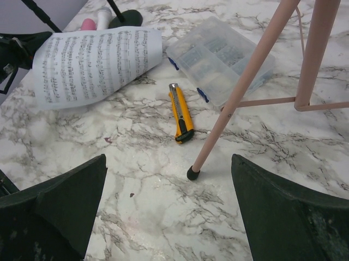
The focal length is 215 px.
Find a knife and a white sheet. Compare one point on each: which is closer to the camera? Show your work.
Knife: pixel (181, 111), depth ≈ 42.7 cm
White sheet: pixel (95, 62), depth ≈ 48.4 cm
Compare the depths: 42.7 < 48.4
Closer to the camera: knife
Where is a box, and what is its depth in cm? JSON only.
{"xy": [223, 59], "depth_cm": 41.5}
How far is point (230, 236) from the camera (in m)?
0.32
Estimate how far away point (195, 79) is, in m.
0.42
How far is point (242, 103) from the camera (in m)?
0.28
